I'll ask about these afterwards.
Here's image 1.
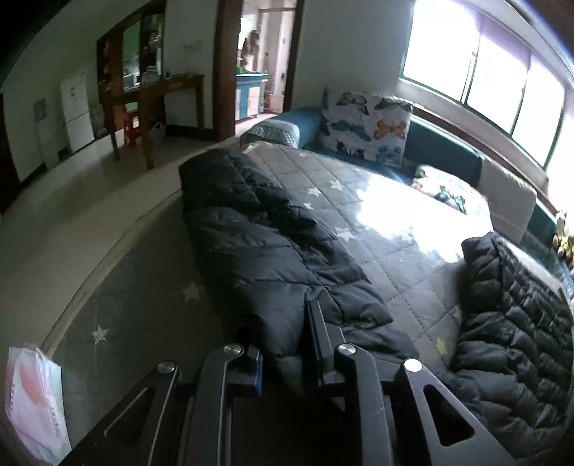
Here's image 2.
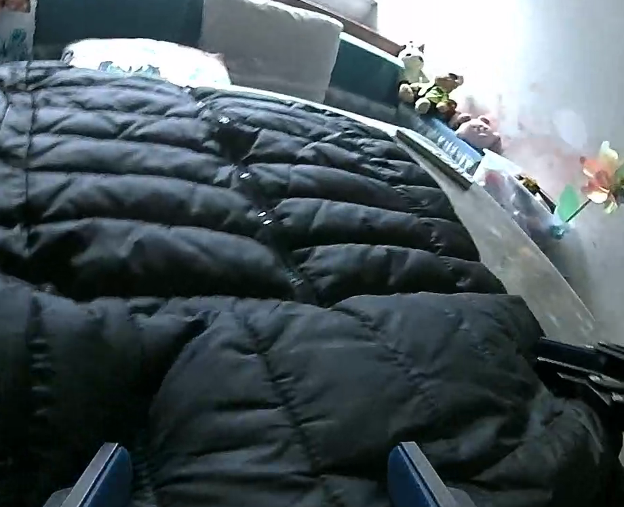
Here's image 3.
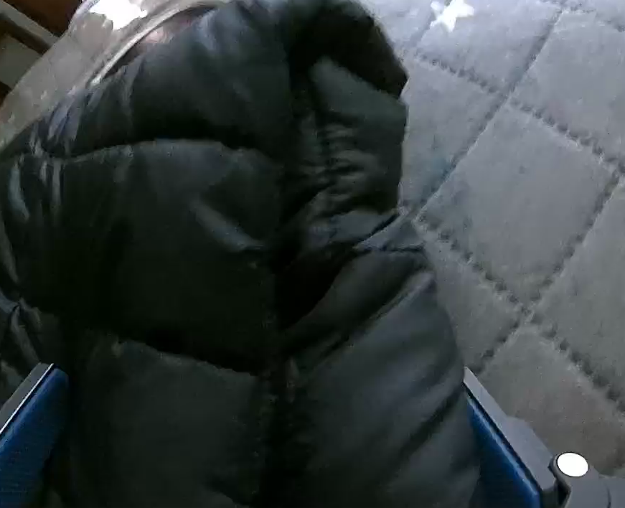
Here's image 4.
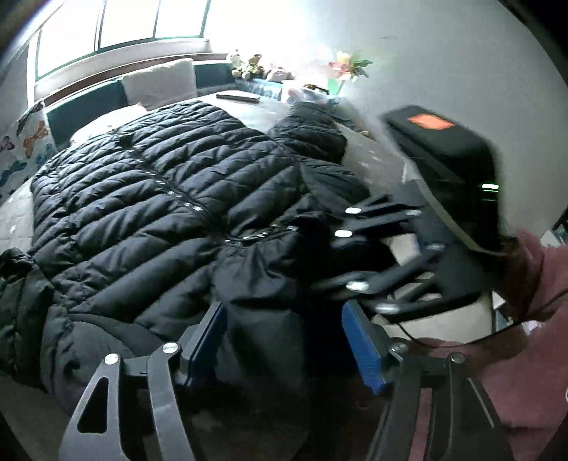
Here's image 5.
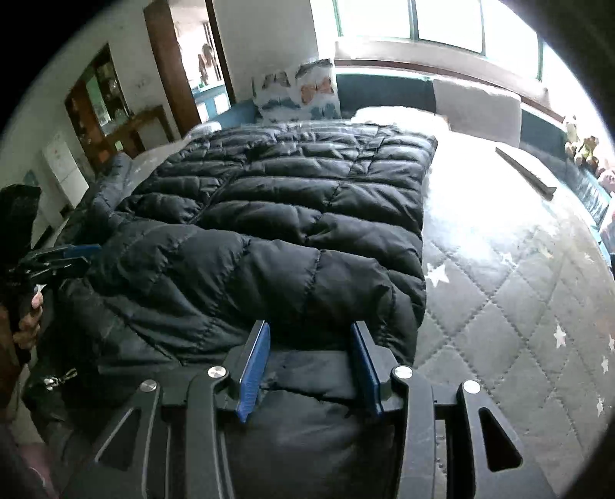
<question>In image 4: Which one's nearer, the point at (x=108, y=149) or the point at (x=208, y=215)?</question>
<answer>the point at (x=208, y=215)</answer>
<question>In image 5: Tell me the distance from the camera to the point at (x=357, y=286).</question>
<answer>125 millimeters</answer>
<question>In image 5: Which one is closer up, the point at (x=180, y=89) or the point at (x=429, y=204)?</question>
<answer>the point at (x=429, y=204)</answer>
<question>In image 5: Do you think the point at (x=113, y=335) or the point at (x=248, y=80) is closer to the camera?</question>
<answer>the point at (x=113, y=335)</answer>
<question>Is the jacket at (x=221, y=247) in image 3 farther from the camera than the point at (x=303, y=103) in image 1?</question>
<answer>no</answer>
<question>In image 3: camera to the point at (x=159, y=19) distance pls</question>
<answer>277 millimeters</answer>
